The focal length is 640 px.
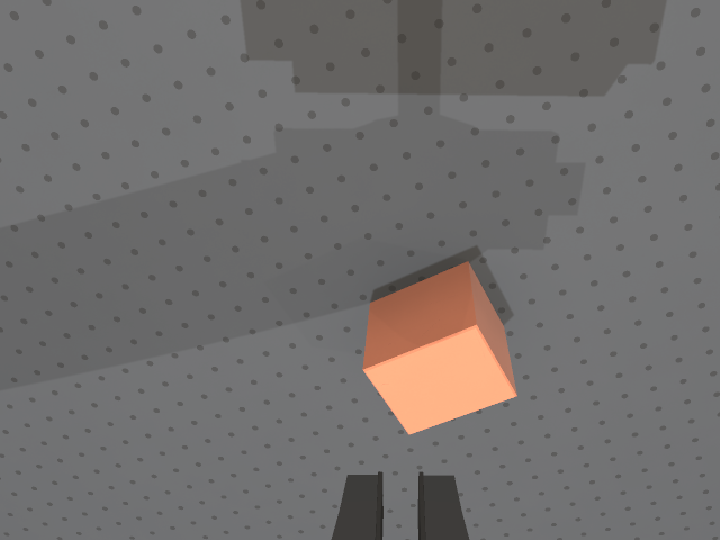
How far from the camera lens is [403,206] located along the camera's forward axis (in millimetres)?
276

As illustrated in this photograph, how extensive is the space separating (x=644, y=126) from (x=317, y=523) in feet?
0.949

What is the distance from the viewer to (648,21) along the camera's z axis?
9.02 inches

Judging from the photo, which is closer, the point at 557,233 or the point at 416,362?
the point at 416,362

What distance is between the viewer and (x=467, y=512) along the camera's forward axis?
0.377m

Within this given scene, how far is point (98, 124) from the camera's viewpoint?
0.267m

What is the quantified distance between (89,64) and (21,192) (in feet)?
0.229

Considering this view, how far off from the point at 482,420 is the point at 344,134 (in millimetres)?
170

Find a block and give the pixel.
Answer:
(438,350)

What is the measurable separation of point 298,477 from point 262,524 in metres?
0.050

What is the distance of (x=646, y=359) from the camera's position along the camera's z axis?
1.014 ft

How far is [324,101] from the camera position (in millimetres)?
255

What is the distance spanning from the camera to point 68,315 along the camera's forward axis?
0.321 m

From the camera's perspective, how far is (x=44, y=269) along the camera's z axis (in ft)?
1.008

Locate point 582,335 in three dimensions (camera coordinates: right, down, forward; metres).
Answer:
(0.107, 0.032, 0.304)

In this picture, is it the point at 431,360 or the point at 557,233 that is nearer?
the point at 431,360

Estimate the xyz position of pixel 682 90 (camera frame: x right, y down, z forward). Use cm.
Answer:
(12.4, -6.9, 24.1)
